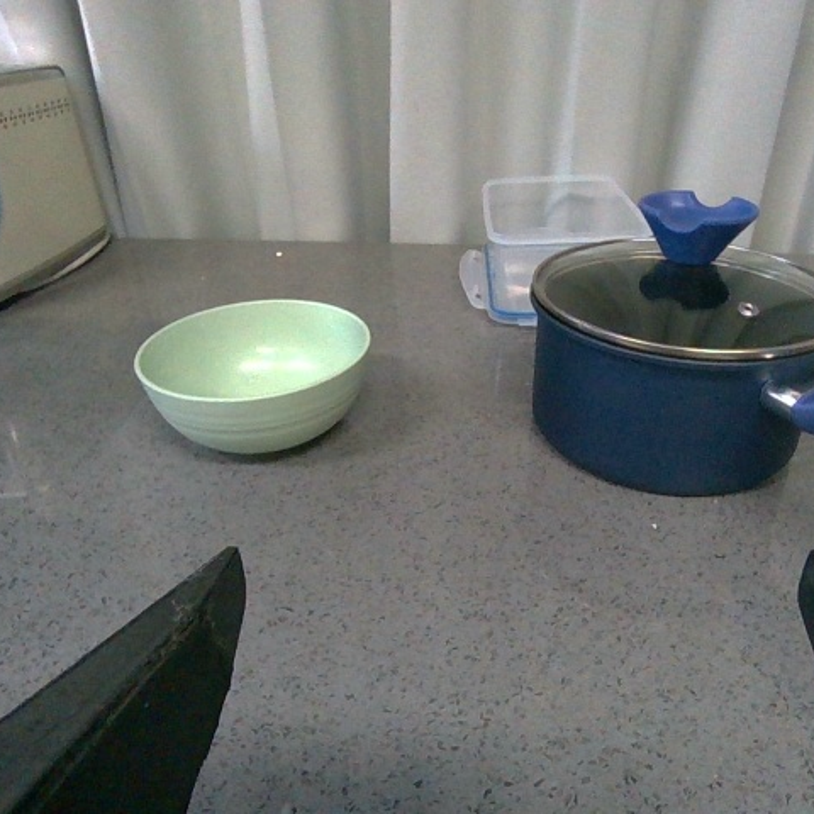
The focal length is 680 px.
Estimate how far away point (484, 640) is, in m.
0.273
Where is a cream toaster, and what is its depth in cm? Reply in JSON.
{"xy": [12, 168], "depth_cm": 57.7}
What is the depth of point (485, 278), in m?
0.626
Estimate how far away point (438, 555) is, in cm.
31.7
